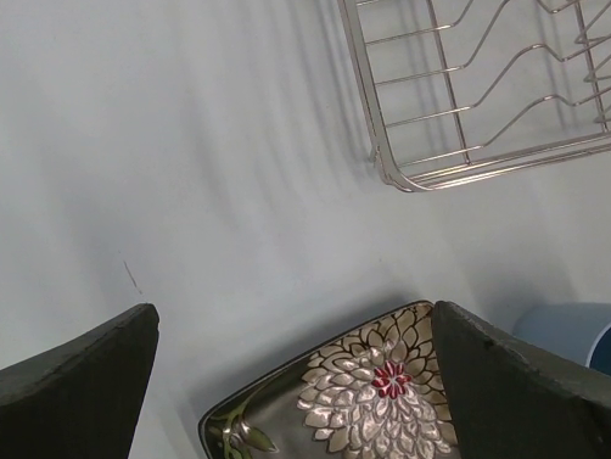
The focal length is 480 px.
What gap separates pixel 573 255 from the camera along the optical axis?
373mm

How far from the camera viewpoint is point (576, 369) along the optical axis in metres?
0.091

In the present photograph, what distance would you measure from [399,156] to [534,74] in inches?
4.93

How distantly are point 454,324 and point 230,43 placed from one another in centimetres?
29.5

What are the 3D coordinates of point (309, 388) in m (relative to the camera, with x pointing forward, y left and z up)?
(0.339, -0.003, -0.116)

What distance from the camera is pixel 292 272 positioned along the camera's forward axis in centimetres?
35.3

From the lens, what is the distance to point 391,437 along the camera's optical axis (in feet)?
1.136

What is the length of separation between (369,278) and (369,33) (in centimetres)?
18.4

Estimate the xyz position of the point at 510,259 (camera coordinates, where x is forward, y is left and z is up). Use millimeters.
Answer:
(369, -159, -24)

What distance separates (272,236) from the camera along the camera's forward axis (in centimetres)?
35.3

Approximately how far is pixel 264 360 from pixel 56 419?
0.270 metres

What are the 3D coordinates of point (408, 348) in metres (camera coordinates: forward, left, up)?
(0.346, -0.075, -0.088)

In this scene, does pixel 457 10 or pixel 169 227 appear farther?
pixel 457 10

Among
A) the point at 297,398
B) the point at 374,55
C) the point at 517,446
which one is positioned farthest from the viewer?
the point at 374,55

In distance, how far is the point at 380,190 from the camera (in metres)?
0.362

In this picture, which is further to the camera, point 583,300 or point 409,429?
point 583,300

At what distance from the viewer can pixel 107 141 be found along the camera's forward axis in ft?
1.128

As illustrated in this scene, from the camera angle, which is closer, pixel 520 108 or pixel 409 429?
pixel 409 429

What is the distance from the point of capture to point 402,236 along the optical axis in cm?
36.2

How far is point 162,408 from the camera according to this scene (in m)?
0.340

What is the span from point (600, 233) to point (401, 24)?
22.5cm

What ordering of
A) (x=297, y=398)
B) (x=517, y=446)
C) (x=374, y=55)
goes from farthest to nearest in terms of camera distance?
(x=374, y=55) → (x=297, y=398) → (x=517, y=446)

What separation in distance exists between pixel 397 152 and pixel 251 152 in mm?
110
